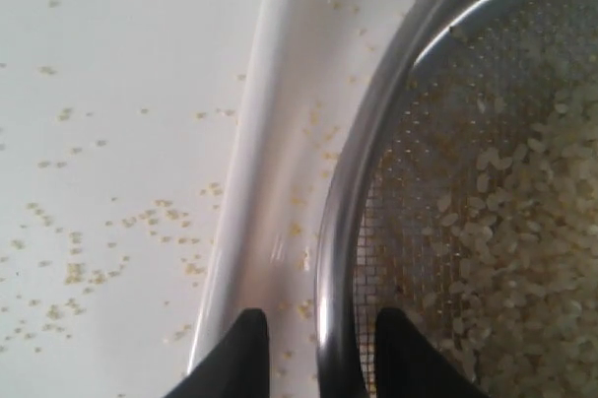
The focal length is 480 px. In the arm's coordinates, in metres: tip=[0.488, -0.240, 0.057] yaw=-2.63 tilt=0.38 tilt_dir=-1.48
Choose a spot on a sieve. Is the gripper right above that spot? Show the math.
Sieve: at (460, 59)
Going straight down, the gripper lands at: (306, 322)
Gap right in the picture ≈ 0.039 m
Gap up in the picture ≈ 0.073 m
Picture right, in the arm's axes = (cos(yaw), sin(yaw)) = (cos(-2.63), sin(-2.63)) = (-0.872, -0.490)
Picture up, in the arm's axes = (-sin(yaw), cos(yaw)) = (0.490, -0.872)
Move = gap right × picture right + gap up × picture up = 0.039 × (-0.872, -0.490) + 0.073 × (0.490, -0.872) = (0.002, -0.083) m
New position = tip + move = (0.488, -0.240) + (0.002, -0.083) = (0.490, -0.323) m
Length of the move = √(0.002² + (-0.083)²) = 0.083 m
Lined up (within 0.02 m)? 0.083 ≥ 0.02, so no
